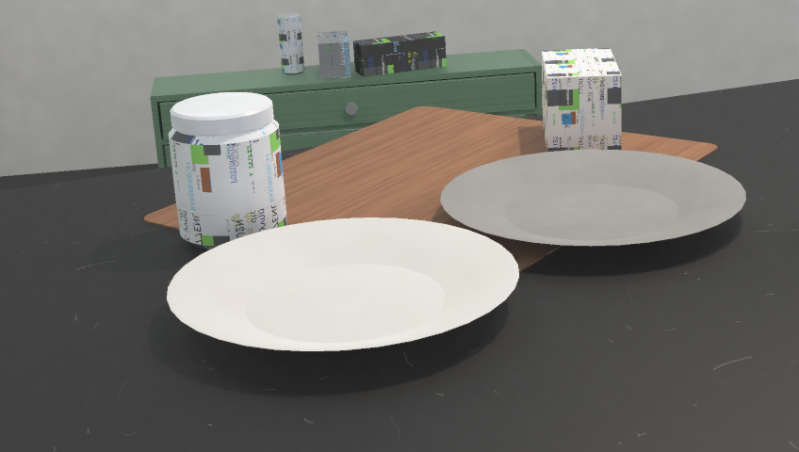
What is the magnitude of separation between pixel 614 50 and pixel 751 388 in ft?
11.72

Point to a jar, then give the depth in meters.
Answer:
[226,168], 0.979 meters

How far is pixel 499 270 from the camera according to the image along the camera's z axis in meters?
0.89

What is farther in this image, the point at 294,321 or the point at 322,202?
the point at 322,202

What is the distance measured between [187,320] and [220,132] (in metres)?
0.19

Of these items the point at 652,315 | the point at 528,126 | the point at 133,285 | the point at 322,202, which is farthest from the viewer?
the point at 528,126

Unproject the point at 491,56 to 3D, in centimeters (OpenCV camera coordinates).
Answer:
(21.5, -39.7, 309.2)

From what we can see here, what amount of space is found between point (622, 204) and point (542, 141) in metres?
0.21

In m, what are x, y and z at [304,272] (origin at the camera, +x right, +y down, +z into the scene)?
(-0.068, 0.033, 0.944)

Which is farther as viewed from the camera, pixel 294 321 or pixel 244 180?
pixel 244 180

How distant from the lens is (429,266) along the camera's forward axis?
36.85 inches

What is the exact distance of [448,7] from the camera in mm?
4121

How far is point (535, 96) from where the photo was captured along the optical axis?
300.6cm

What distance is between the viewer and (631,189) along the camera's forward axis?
1.08 meters

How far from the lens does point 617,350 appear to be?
809mm

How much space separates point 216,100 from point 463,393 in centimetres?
36.3

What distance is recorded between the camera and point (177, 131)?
99.2cm

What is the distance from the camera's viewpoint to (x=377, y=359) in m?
0.81
